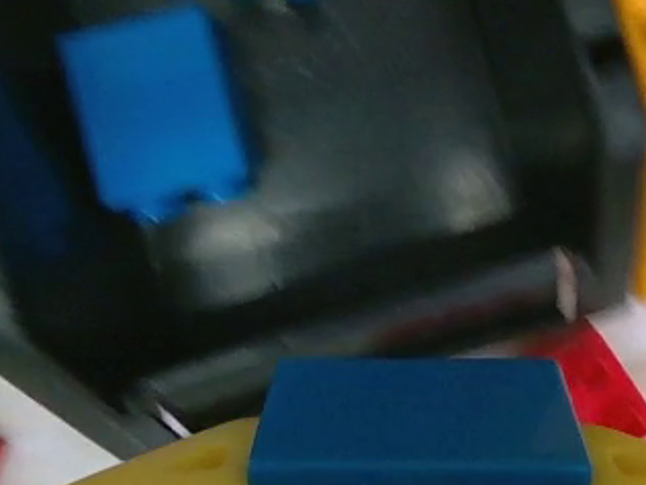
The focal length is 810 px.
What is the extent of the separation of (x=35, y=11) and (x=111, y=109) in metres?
0.031

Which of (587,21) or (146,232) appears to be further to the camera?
(146,232)

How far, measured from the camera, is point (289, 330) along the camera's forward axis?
0.572 ft

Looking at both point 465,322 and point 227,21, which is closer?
point 465,322

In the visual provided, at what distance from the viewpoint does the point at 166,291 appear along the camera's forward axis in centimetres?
21.5

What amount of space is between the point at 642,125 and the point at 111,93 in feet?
0.366

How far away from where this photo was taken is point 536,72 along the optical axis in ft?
0.523

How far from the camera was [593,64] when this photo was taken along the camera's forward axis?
0.129 metres

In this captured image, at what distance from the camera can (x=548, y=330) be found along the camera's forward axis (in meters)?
0.182

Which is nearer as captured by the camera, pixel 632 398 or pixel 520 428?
pixel 520 428

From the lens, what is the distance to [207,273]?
0.704 feet

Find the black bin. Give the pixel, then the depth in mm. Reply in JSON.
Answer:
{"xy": [569, 84], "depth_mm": 139}

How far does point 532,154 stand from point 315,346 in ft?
0.218

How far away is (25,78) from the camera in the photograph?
16.8 cm

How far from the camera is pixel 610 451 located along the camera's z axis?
0.267 ft

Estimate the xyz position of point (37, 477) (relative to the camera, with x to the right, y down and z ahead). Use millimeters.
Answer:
(-74, 61, 225)

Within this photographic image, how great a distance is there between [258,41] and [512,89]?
0.067 meters

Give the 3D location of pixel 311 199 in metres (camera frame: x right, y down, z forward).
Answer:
(-0.003, -0.011, 0.211)
